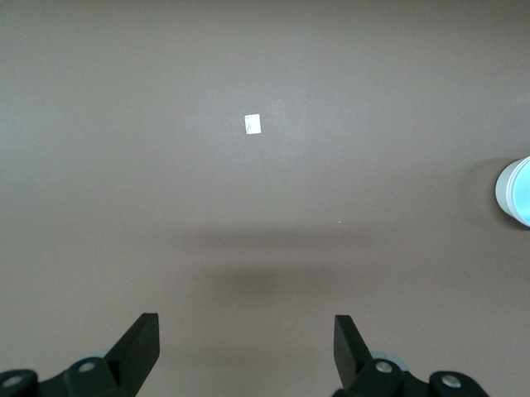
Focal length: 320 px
1. Robot self-check: advance 0.2m in gripper direction; still short of the small white tag? Format: JSON
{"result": true}
